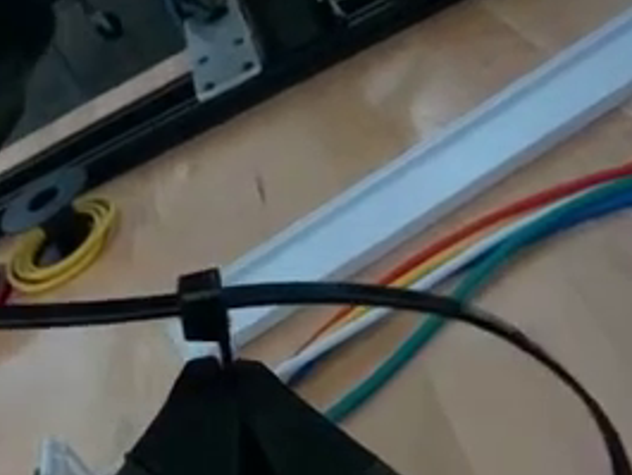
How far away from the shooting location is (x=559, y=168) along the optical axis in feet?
1.23

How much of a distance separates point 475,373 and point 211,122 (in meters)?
0.31

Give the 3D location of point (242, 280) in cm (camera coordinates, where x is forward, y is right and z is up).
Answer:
(39.4, -3.9, -2.2)

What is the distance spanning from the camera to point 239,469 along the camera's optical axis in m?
0.08

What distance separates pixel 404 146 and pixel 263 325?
0.14 meters

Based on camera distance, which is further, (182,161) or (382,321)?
(182,161)

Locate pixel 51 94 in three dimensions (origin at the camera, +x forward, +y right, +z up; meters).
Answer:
(2.989, -1.062, 0.579)

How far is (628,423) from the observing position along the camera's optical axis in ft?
0.86

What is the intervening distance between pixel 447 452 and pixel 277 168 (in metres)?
0.24

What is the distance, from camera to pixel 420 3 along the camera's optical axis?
542 mm

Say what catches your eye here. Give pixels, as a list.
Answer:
- looped black zip tie [451,306]

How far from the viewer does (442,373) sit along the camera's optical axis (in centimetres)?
30.5

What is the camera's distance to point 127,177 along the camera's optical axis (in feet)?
1.80

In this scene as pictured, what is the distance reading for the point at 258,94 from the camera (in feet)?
1.79

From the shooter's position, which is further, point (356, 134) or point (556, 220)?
point (356, 134)

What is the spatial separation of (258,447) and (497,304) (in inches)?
9.99

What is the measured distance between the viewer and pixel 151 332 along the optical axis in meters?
0.40

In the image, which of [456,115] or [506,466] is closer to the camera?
[506,466]
